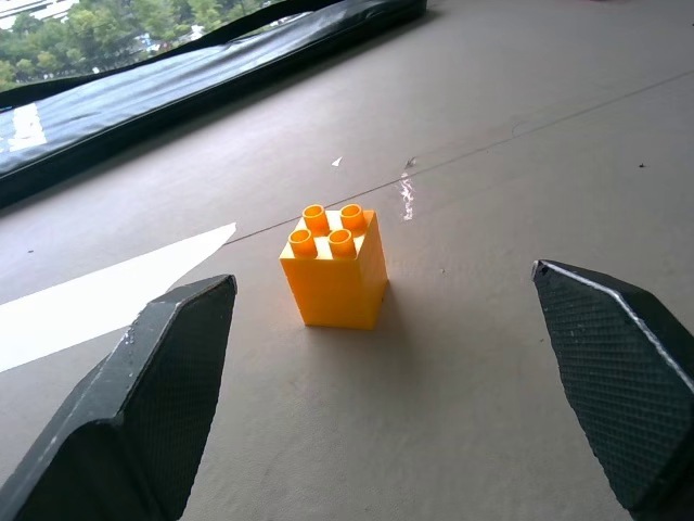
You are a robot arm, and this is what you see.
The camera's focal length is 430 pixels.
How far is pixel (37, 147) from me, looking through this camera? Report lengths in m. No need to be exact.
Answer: 0.37m
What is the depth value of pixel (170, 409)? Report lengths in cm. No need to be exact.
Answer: 7cm
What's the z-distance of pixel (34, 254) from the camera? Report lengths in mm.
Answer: 277mm
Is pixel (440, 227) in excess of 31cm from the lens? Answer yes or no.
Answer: no
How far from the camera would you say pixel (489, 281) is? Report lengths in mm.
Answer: 180mm
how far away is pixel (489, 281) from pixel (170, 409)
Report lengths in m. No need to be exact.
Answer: 0.14m
